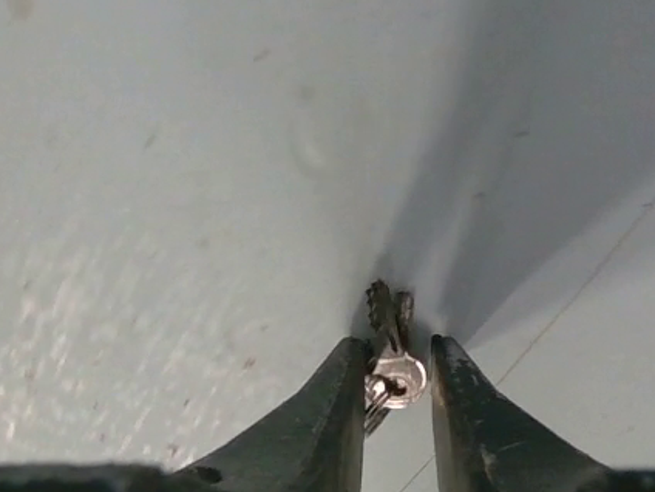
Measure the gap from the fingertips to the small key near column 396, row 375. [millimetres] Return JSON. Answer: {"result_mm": 7}
